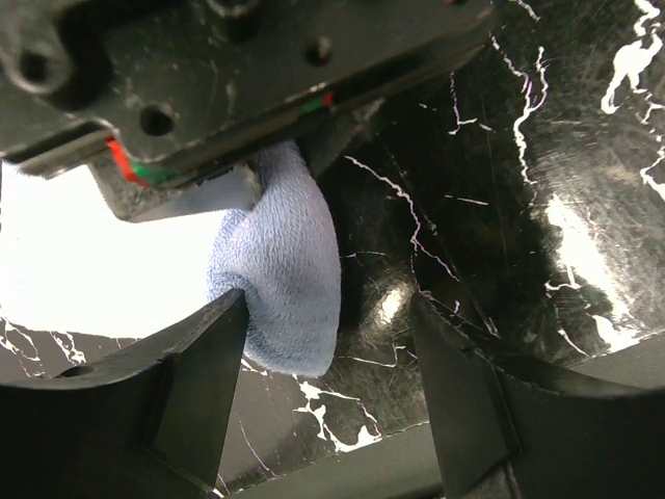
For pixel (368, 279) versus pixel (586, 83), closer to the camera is pixel (586, 83).
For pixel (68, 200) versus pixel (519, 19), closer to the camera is pixel (519, 19).
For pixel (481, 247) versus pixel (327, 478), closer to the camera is pixel (481, 247).
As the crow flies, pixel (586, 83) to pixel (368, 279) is 9.7 cm.
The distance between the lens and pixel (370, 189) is 15.5 cm.
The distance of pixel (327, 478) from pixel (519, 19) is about 19.4 cm.
